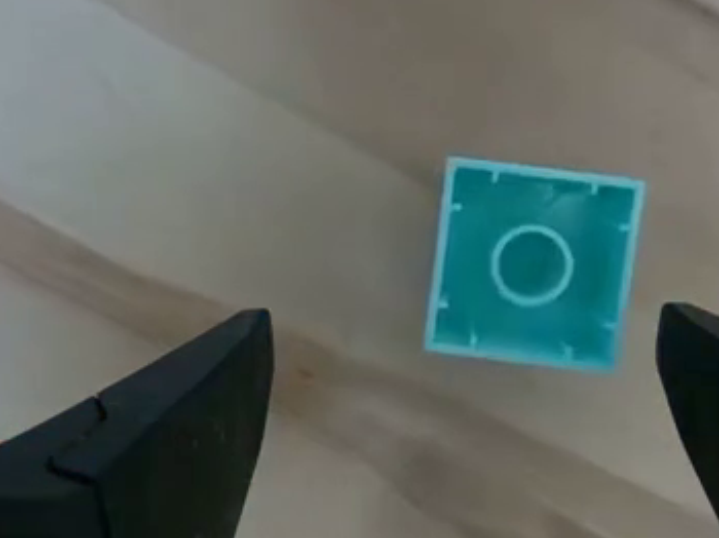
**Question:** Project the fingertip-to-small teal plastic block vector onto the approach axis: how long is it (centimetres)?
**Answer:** 1.0 cm

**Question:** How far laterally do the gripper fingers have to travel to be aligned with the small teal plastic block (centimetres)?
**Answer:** 1.0 cm right

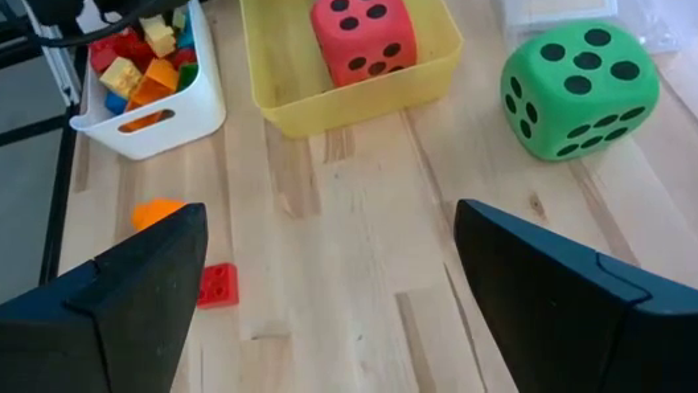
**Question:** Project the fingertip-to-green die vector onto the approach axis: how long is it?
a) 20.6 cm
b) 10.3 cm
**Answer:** a) 20.6 cm

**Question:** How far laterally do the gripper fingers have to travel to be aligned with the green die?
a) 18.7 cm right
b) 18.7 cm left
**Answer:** a) 18.7 cm right

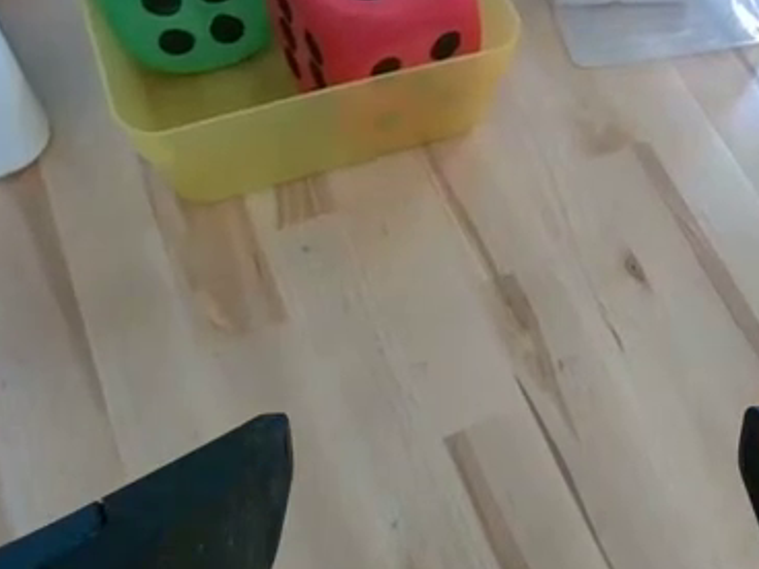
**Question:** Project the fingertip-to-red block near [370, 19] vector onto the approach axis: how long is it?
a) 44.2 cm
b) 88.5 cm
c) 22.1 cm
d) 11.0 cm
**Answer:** c) 22.1 cm

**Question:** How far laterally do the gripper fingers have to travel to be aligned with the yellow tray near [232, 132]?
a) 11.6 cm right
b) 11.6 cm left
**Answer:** b) 11.6 cm left

